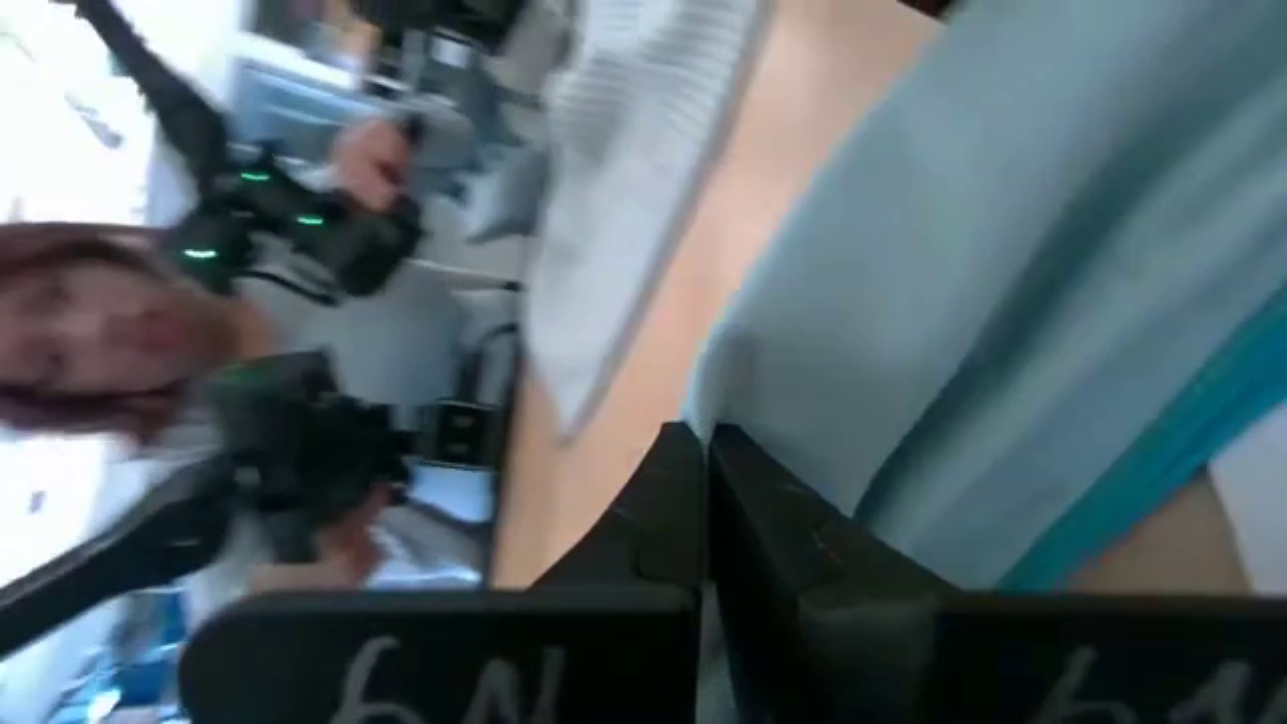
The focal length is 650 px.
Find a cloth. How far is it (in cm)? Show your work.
Location: (1034, 228)
Edges: (851, 133), (1217, 353)
Apparent size = √((1217 - 851)² + (353 - 133)²) = 427 px
Real size ≈ 7.0 cm
Distance from the camera = focal length × real size / apparent size = 650 × 7.0 / 427 = 10.7 cm
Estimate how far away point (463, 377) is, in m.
0.476
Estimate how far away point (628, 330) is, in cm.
32.4
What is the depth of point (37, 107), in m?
2.409
